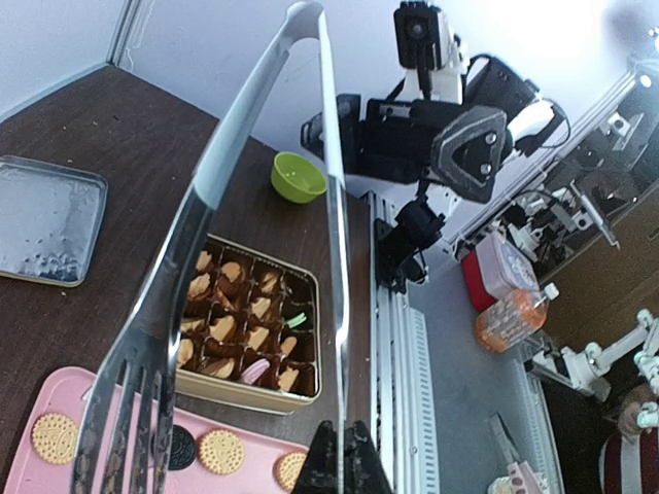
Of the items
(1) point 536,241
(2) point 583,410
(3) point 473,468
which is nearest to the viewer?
(3) point 473,468

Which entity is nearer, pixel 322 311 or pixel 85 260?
pixel 85 260

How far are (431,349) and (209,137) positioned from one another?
23.03 inches

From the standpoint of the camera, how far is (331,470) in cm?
6.8

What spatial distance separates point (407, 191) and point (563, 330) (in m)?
2.398

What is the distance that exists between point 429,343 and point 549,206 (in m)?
0.523

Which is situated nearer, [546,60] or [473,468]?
[473,468]

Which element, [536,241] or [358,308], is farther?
[536,241]

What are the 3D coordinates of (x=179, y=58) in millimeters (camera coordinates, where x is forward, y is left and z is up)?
(654, 368, 461)

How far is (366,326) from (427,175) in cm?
33.8

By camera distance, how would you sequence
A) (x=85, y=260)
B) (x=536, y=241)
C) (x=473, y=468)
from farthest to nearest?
(x=536, y=241) → (x=473, y=468) → (x=85, y=260)

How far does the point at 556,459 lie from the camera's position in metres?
0.615

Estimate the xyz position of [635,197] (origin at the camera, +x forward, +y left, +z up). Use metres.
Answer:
(2.155, -2.500, 0.512)

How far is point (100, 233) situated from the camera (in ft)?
1.213

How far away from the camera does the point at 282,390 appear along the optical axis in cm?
36.3

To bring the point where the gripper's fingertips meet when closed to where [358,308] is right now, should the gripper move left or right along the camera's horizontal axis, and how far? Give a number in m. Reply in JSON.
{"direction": "right", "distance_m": 0.032}

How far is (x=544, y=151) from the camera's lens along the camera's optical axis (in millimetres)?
717

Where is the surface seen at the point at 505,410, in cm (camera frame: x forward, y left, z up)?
(61.7, -34.4, -31.6)

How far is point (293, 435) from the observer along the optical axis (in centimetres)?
36.5

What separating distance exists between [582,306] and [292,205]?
2698 mm

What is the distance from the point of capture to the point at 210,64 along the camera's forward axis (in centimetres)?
66.5

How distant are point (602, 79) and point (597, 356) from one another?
0.809m

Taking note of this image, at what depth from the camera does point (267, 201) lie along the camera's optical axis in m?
0.604

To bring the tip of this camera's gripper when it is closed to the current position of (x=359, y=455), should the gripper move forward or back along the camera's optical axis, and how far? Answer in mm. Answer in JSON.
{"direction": "back", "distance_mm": 20}

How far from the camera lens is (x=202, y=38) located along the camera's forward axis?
62.3cm

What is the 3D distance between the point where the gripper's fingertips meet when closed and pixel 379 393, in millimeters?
413

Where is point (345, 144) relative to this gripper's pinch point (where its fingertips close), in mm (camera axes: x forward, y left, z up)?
(168, -4, 141)
